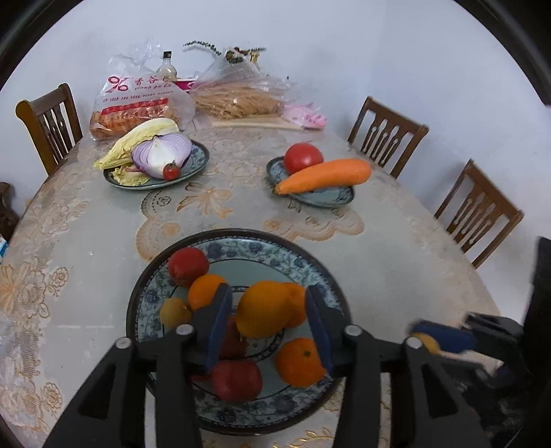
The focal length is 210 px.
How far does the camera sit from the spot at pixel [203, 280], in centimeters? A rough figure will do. It's about 14 cm away.
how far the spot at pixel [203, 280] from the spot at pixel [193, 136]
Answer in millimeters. Around 376 mm, point to point.
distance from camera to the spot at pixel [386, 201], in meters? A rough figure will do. It's 0.36 m away.
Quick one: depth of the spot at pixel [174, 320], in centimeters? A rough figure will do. Estimated at 12 cm.
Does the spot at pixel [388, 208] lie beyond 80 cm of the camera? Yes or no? no
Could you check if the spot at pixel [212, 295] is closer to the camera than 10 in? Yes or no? yes
